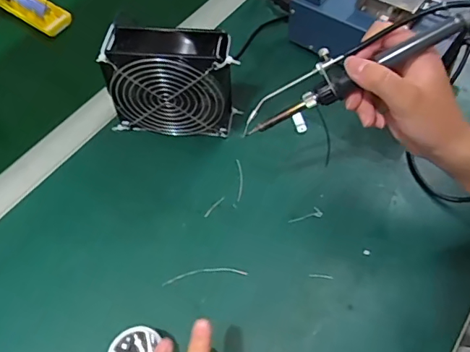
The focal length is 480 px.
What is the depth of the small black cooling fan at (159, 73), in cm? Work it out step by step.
Edges: (96, 62), (239, 62)
Physical size ≈ 14.9 cm
Size in pixels = 239 − 96 = 143 px
Depth = focal length × physical size ÷ size in pixels = 480 × 14.9 ÷ 143 = 50.0 cm
